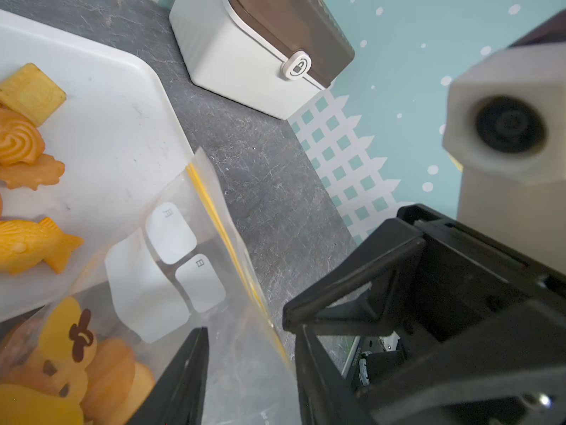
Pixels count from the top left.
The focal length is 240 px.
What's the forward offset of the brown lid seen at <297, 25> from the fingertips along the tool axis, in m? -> 0.413
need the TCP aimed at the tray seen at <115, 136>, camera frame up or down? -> up
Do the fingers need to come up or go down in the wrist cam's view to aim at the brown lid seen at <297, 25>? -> up
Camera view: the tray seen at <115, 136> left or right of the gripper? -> left
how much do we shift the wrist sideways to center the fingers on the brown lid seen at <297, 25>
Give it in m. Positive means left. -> -0.079
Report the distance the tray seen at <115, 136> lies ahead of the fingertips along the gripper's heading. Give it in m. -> 0.212
